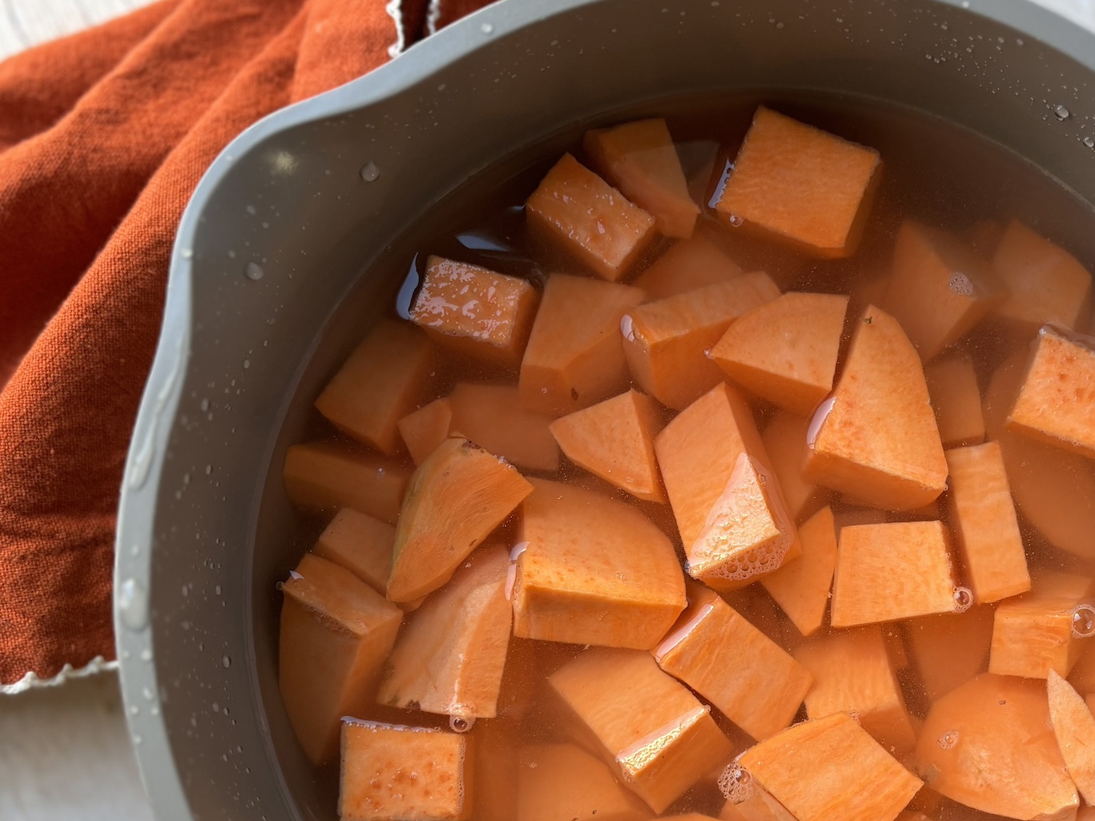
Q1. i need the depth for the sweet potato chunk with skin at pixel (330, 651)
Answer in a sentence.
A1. The sweet potato chunk with skin at pixel (330, 651) sits 31 cm from the camera.

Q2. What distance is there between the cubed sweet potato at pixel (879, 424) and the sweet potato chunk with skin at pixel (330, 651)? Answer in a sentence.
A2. The direct distance between the cubed sweet potato at pixel (879, 424) and the sweet potato chunk with skin at pixel (330, 651) works out to 11 cm.

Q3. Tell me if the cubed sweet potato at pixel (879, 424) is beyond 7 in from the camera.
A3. Yes

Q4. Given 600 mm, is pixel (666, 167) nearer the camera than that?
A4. Yes

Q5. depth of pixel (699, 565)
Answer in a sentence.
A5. From where the picture was taken, pixel (699, 565) is about 30 cm away.

